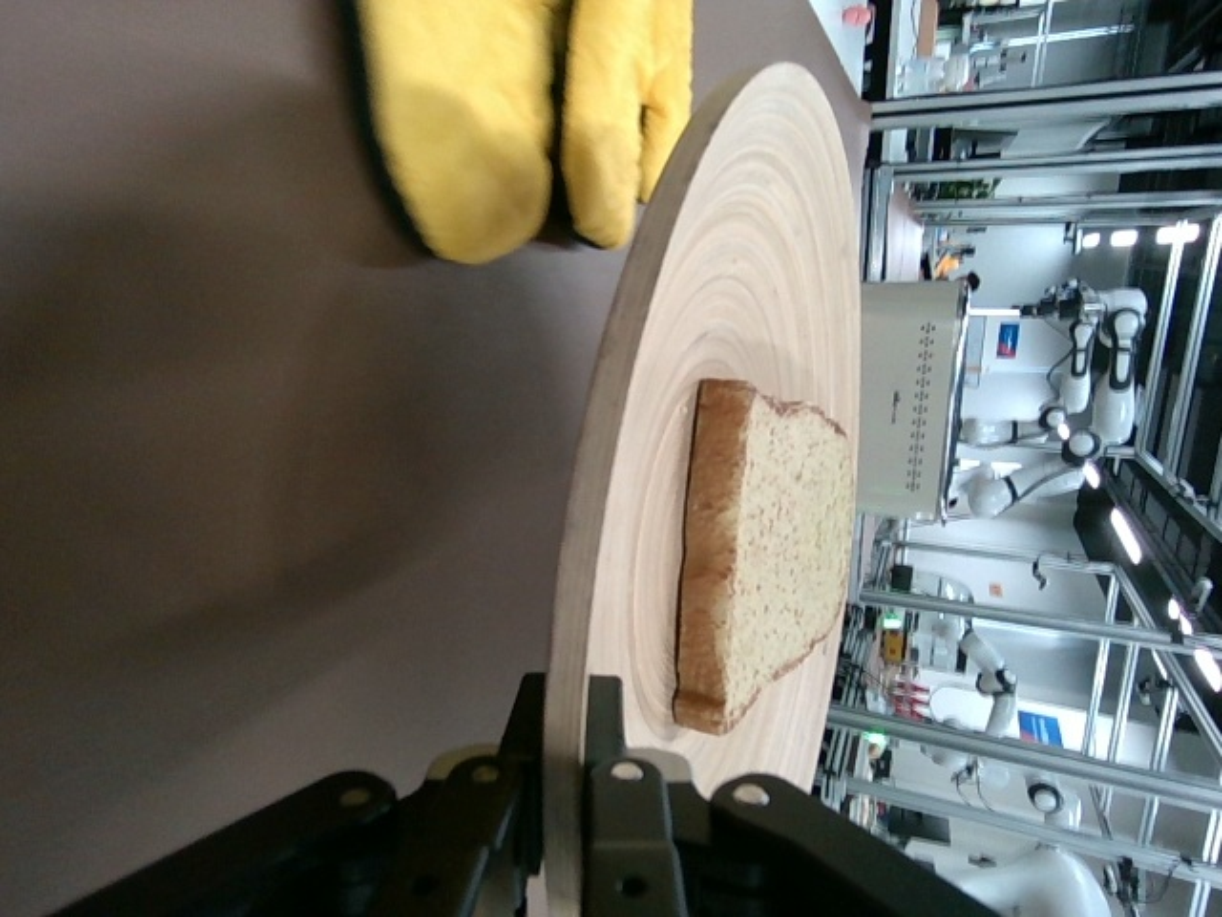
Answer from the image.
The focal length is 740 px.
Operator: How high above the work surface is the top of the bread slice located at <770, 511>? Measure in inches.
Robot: It reaches 4.9 in.
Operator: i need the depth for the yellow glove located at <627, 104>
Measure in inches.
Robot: 11.7 in, roughly.
